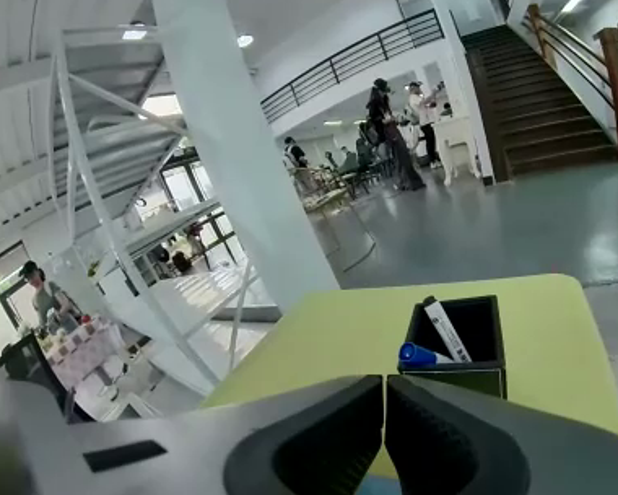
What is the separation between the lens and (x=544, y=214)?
1103mm

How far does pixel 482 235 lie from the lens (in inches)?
50.31

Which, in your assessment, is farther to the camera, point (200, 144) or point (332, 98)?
point (332, 98)

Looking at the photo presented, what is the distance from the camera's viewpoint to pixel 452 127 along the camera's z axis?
2.405 m

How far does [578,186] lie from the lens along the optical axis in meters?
1.121

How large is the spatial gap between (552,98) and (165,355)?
4.954m

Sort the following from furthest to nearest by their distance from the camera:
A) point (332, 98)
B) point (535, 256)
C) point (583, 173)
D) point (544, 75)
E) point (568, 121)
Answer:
point (332, 98) > point (544, 75) > point (568, 121) > point (583, 173) > point (535, 256)

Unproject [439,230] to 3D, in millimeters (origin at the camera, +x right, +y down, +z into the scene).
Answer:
(944, -135, 1622)

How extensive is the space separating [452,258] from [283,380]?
121.5 cm

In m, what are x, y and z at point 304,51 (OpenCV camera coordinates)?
(-0.361, -4.596, 5.126)

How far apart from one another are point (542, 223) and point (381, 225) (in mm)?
1425

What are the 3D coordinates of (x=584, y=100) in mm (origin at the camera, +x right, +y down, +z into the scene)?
(2952, -1815, 1428)

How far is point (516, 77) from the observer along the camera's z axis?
88.61 inches

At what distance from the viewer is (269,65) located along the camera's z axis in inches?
223.36

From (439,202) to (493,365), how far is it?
2344 millimetres

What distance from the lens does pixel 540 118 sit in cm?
175.9

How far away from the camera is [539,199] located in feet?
4.149

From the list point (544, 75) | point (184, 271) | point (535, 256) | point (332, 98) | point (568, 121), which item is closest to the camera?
point (535, 256)

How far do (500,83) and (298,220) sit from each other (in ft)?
11.799

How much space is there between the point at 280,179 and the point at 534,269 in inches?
48.65

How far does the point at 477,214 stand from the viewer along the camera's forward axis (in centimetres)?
156.2

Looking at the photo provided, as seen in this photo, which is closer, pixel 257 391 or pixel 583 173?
pixel 257 391
